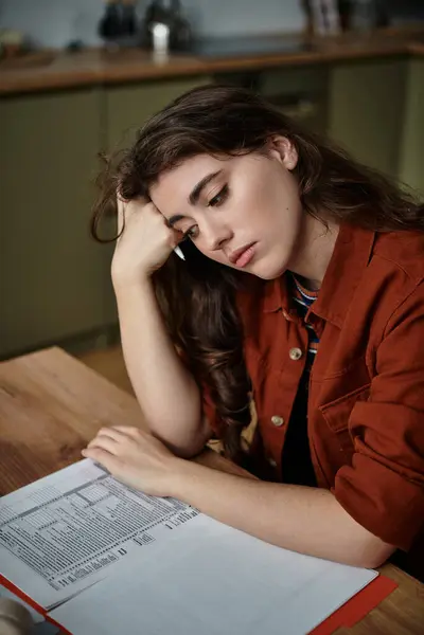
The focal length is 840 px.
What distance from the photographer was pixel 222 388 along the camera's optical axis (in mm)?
1404

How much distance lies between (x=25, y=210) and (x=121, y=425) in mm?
1716

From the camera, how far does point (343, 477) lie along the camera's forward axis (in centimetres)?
102

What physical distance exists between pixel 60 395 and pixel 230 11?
287 centimetres

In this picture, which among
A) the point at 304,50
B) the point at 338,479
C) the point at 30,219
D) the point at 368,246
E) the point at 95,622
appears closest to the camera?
the point at 95,622

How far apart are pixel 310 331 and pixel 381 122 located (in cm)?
272

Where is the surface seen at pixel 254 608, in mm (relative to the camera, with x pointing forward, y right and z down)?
(867, 45, 302)

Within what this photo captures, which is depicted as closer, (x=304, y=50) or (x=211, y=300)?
(x=211, y=300)

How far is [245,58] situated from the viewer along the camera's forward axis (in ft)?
10.1

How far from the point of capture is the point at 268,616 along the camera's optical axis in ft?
2.81

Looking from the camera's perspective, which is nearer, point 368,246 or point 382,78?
point 368,246

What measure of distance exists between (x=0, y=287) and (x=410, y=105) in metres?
2.13

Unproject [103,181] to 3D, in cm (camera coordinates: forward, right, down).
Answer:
(137, -18, -22)

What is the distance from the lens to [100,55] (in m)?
3.12

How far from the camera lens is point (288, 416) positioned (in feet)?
4.46

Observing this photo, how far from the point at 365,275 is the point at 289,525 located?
1.27 feet

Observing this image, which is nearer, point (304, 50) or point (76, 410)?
point (76, 410)

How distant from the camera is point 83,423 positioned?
1.24 metres

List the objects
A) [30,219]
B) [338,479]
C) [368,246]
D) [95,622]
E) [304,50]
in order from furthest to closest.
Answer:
[304,50], [30,219], [368,246], [338,479], [95,622]

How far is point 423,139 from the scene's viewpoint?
3.88 meters

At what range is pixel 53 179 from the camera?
281 cm

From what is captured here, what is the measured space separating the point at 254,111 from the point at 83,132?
1705mm

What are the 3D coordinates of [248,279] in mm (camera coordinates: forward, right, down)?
(1412, 62, -64)
